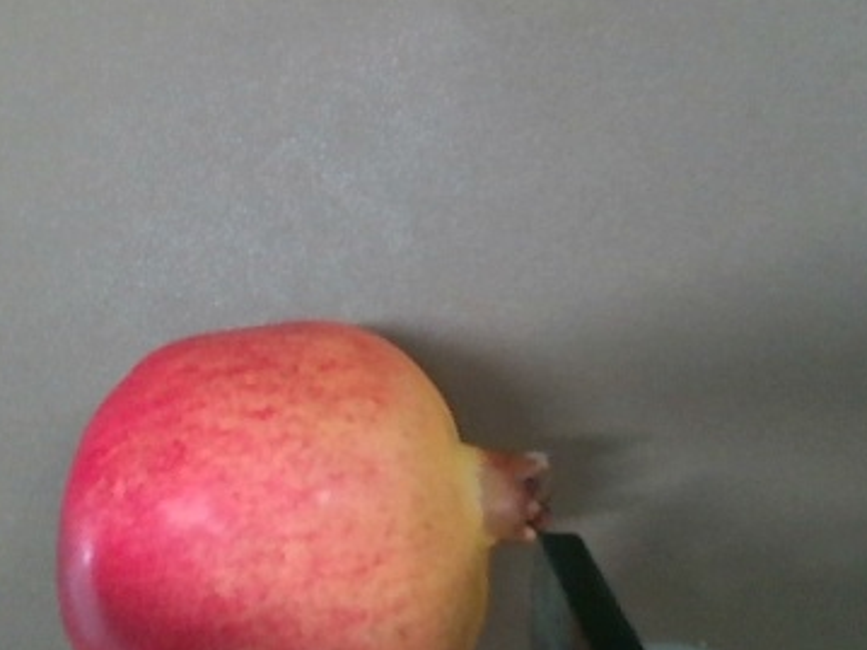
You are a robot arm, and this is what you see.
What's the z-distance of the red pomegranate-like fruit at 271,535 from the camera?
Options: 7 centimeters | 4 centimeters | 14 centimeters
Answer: 14 centimeters
